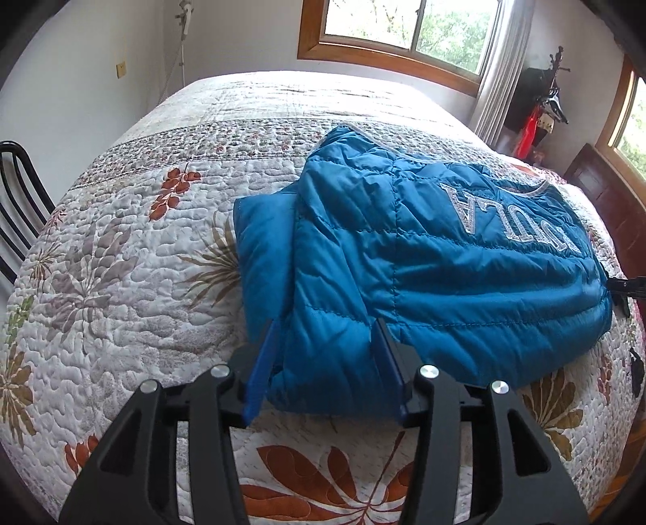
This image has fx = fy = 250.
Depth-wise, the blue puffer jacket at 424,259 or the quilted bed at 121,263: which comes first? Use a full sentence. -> Comparing how far the blue puffer jacket at 424,259 and the quilted bed at 121,263 are from the camera, the nearer is the blue puffer jacket.
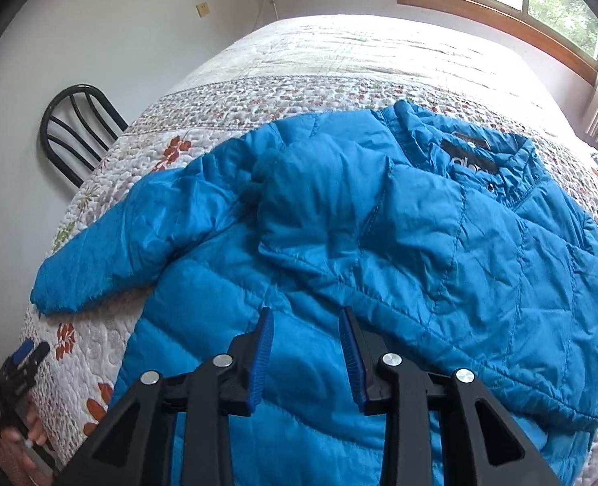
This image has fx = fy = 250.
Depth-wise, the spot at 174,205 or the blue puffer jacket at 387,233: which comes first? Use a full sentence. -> Comparing how far the spot at 174,205 and the blue puffer jacket at 387,233 are from the camera, the nearer is the blue puffer jacket at 387,233.
